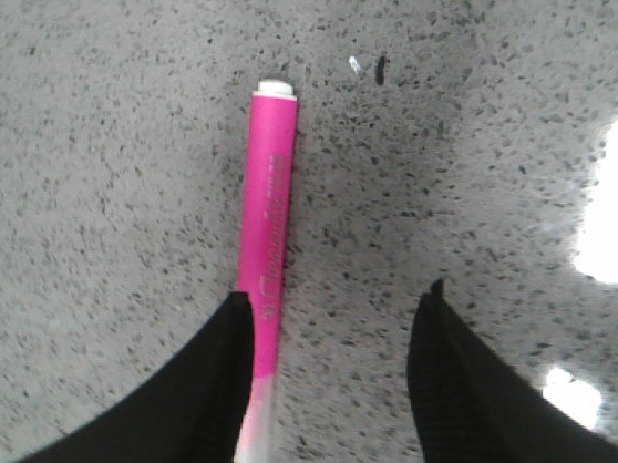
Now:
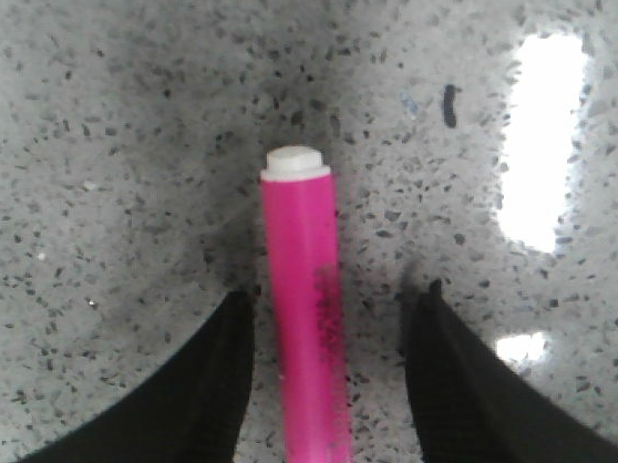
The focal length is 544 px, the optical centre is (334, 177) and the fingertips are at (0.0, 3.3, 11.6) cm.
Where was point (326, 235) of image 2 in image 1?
[284, 136]
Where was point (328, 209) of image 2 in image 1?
[290, 122]
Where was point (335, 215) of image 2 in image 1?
[296, 130]
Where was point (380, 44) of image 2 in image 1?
[343, 26]
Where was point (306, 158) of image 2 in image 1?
[282, 87]
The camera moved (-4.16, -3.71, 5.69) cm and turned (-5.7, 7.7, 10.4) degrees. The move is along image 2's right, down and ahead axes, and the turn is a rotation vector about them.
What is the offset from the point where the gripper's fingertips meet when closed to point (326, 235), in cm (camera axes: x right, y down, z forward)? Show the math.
Same point in image 1: (284, 136)
Lens distortion: small
Corrected for the turn = (284, 136) rotated by (5.7, -7.7, -10.4) degrees = (196, 97)
Shift in y = 97 - 235 = -138 px
Pixels from centre = 97 - 177 = -80 px
Depth = (focal length * move down - pixels from centre * move ahead) / shift = (544 * (-3.71) - (-80) * 5.69) / (-138) = (-2018.24 - (-455.2)) / (-138) = -1563.04 / (-138) = 11.3 cm
Right of the camera = (x - centre x) * depth / focal length = (326 - 334) * 11.3 / 544 = -0.2 cm
Down from the camera = (y - centre y) * depth / focal length = (235 - 177) * 11.3 / 544 = 1.2 cm
Offset = (right, down, depth) - fingertips = (-0.2, 1.2, 11.3) - (0.0, 3.3, 11.6) = (-0.2, -2.1, -0.3) cm
Would closing now pinch that exact spot? no
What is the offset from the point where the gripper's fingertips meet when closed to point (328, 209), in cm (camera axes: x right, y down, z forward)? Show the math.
Same point in image 1: (290, 122)
Lens distortion: small
Corrected for the turn = (290, 122) rotated by (5.7, -7.7, -10.4) degrees = (200, 81)
Shift in x = 200 - 328 = -128 px
Pixels from centre = 200 - 334 = -134 px
Depth = (focal length * move right - pixels from centre * move ahead) / shift = (544 * (-4.16) - (-134) * 5.69) / (-128) = (-2263.04 - (-762.46)) / (-128) = -1500.58 / (-128) = 11.7 cm
Right of the camera = (x - centre x) * depth / focal length = (328 - 334) * 11.7 / 544 = -0.1 cm
Down from the camera = (y - centre y) * depth / focal length = (209 - 177) * 11.7 / 544 = 0.7 cm
Offset = (right, down, depth) - fingertips = (-0.1, 0.7, 11.7) - (0.0, 3.3, 11.6) = (-0.1, -2.6, 0.1) cm
Would closing now pinch that exact spot? no
